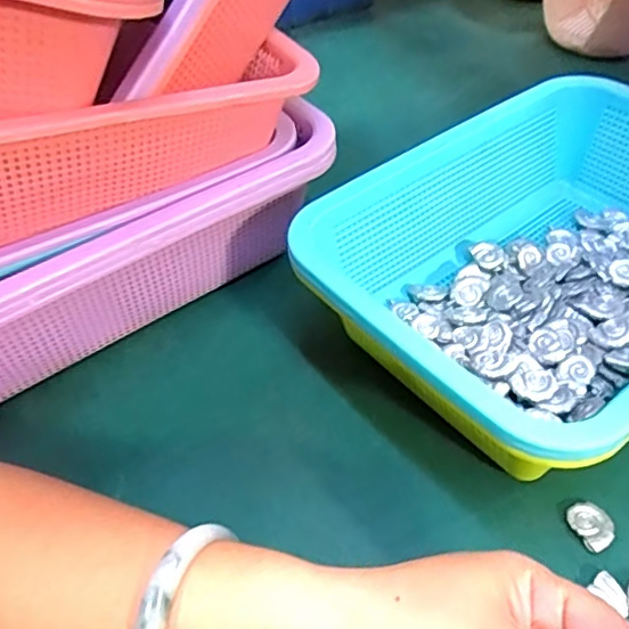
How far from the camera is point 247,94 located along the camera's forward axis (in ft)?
1.05

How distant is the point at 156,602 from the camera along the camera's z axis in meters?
0.21

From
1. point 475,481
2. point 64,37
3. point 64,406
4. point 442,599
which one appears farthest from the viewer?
point 64,406

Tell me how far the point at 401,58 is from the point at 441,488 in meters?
0.49

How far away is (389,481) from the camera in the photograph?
31.8 cm

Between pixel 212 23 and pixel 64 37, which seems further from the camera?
pixel 212 23

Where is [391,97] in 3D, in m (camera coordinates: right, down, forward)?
(0.075, -0.209, 0.609)

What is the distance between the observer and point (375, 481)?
0.32 meters

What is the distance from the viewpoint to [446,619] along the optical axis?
191mm

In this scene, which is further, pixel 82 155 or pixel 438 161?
pixel 438 161

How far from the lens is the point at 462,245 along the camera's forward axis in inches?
16.47

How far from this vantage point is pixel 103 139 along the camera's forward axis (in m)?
0.30

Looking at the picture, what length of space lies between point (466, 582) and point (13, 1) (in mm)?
246

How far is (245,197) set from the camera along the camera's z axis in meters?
0.35

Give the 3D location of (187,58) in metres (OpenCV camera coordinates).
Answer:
(-0.062, -0.125, 0.317)

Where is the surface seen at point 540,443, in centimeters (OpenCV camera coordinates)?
(8.8, 5.0, 24.0)

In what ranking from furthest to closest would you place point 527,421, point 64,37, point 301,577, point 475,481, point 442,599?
point 475,481, point 64,37, point 527,421, point 301,577, point 442,599

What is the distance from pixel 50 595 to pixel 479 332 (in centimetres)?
23.3

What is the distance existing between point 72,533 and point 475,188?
0.30 meters

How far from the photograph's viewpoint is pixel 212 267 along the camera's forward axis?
0.40 meters

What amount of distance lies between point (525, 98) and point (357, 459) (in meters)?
0.26

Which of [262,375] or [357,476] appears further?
[262,375]

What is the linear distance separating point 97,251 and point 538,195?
30.2 cm
